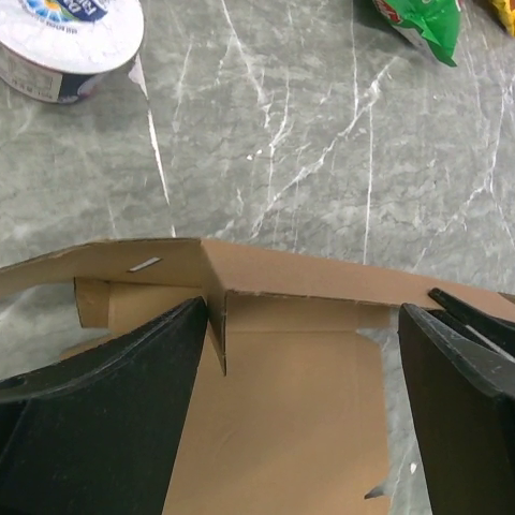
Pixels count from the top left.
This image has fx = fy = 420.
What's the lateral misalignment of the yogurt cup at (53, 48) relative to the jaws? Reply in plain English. 11.3 cm to the left.
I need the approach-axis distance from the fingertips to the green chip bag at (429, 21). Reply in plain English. About 36.0 cm, forward only.
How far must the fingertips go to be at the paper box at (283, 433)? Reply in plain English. It measures 18.8 cm.
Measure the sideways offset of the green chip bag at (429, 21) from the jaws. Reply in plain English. About 11.1 cm to the right.
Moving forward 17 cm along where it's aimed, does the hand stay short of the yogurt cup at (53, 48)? no
